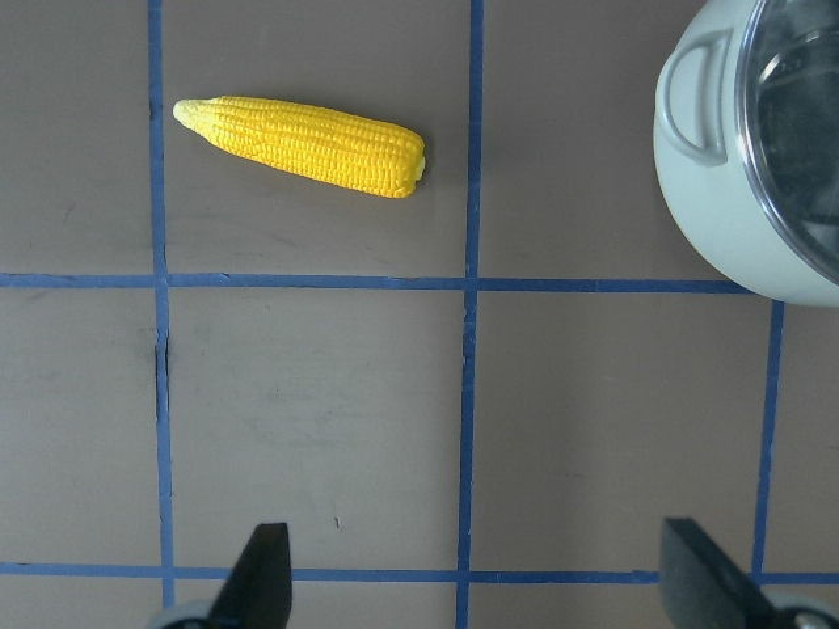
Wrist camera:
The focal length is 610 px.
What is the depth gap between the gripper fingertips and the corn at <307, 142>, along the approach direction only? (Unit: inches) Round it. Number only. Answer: 11
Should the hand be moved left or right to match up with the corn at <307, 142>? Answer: left
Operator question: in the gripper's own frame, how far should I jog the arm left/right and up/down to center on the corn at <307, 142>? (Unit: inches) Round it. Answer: 4 left and 6 up
